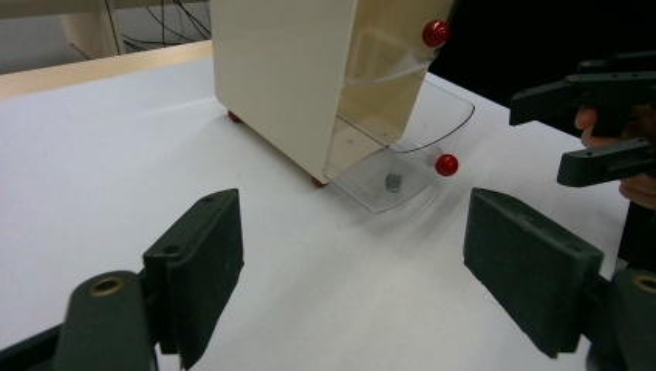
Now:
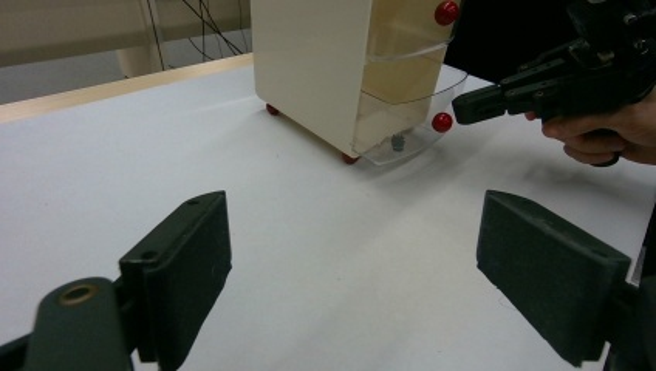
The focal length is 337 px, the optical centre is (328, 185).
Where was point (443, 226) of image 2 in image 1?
[418, 265]
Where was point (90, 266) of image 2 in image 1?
out of view
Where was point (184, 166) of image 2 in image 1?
[128, 187]
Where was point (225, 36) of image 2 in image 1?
[186, 8]
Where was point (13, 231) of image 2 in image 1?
out of view
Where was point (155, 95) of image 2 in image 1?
[96, 91]
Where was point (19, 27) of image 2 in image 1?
out of view
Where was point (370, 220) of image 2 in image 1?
[341, 259]
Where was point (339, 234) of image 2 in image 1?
[307, 277]
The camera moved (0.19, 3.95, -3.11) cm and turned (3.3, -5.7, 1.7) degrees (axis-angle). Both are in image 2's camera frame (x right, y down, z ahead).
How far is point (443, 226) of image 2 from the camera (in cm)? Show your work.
Match in image 1: (418, 265)
Lens distortion: small
Without the rotation = (418, 265) rotated by (-3.3, 5.7, -1.7) degrees = (460, 285)
Shift in y = 285 - 226 = 59 px
Pixels from centre = 285 - 185 = 100 px
Depth = (focal length * move down - pixels from centre * move ahead) / shift = (337 * 3.95 - 100 * (-3.11)) / 59 = (1331.15 - (-311)) / 59 = 1642.15 / 59 = 27.8 cm
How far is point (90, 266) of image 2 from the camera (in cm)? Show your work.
Match in image 1: out of view, so can't triangulate
Depth ≈ 21.7 cm
